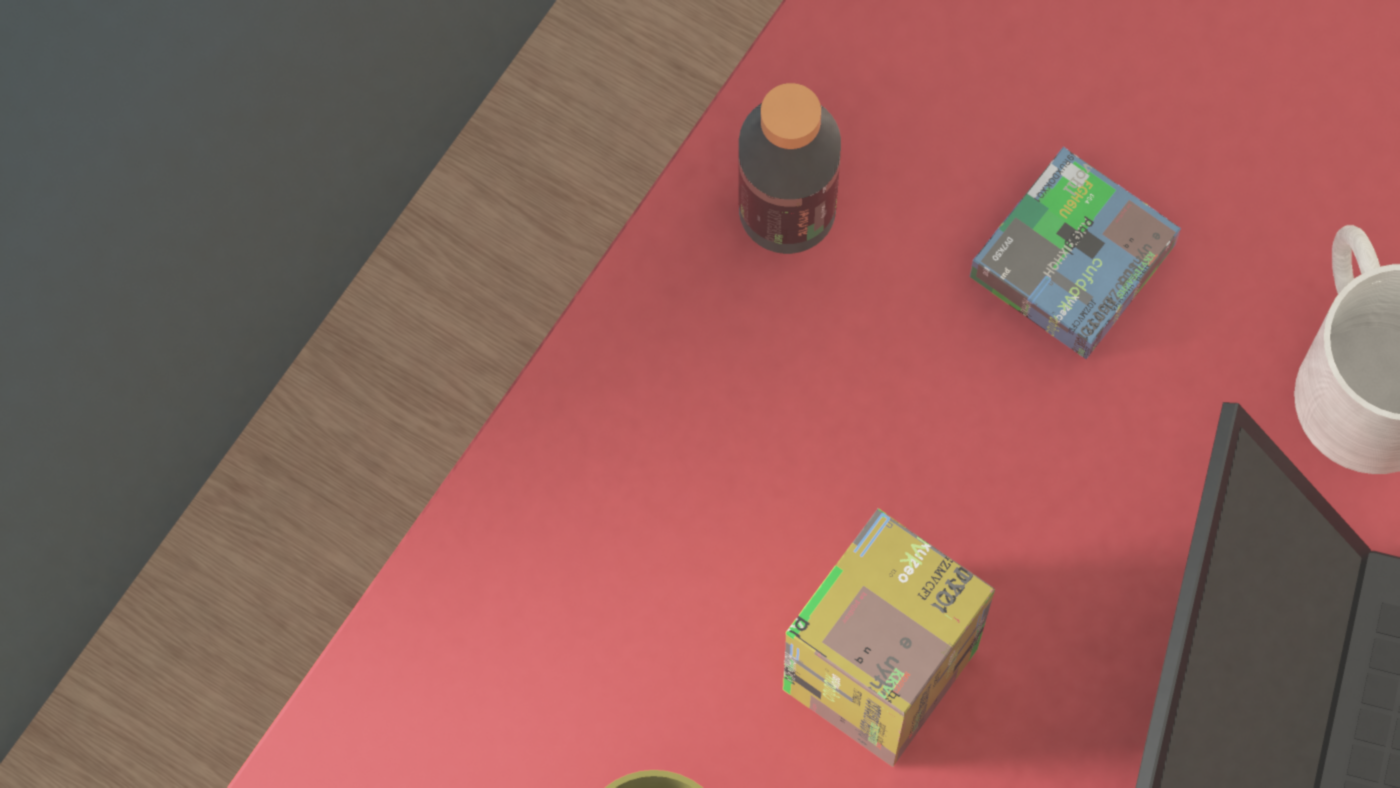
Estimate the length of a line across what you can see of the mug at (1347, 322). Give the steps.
Physical size ≈ 12.6 cm
Endpoints: (1347, 226), (1347, 467)
Size in pixels = 467 - 226 = 241 px
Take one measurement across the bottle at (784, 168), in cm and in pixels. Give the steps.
Physical size ≈ 5.1 cm
Endpoints: (739, 168), (839, 168)
Size in pixels = 839 - 739 = 100 px
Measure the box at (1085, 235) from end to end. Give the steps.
Physical size ≈ 8.6 cm
Endpoints: (1027, 317), (1120, 187)
Size in pixels = √((1120 - 1027)² + (317 - 187)²) = 160 px
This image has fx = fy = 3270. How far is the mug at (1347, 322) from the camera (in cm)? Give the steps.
Depth = focal length × physical size / size in pixels = 3270 × 12.6 / 241 = 171.0 cm
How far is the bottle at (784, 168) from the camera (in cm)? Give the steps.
Depth = focal length × physical size / size in pixels = 3270 × 5.1 / 100 = 166.8 cm
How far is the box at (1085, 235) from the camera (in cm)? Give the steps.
Depth = focal length × physical size / size in pixels = 3270 × 8.6 / 160 = 175.8 cm
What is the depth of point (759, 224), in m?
1.72
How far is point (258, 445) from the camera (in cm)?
253.1
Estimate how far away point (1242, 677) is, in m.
1.55
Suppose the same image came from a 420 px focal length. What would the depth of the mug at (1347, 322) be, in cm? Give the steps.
Depth = focal length × physical size / size in pixels = 420 × 12.6 / 241 = 22.0 cm
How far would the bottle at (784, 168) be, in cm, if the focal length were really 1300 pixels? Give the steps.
Depth = focal length × physical size / size in pixels = 1300 × 5.1 / 100 = 66.3 cm
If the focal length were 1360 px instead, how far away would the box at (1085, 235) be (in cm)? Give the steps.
Depth = focal length × physical size / size in pixels = 1360 × 8.6 / 160 = 73.1 cm
